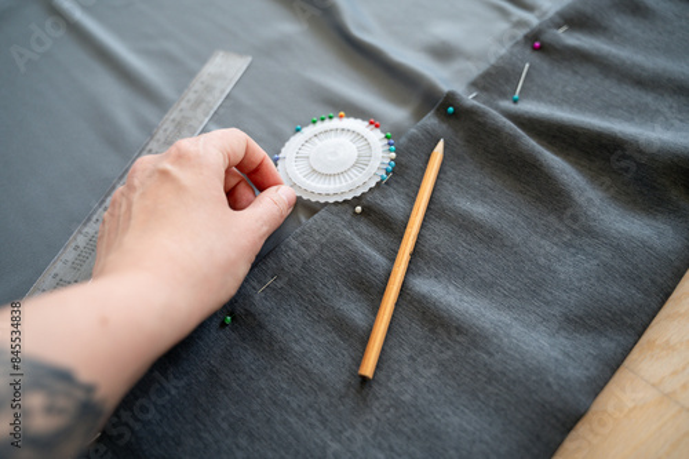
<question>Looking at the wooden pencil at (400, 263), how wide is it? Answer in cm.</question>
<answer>0.7 cm.</answer>
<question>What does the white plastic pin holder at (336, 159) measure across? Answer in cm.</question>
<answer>8.2 cm.</answer>
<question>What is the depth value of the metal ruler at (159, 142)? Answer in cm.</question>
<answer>41.1 cm.</answer>
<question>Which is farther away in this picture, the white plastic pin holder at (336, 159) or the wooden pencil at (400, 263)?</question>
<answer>The white plastic pin holder.</answer>
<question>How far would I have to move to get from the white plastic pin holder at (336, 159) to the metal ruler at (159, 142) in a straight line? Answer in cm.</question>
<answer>13.6 cm.</answer>
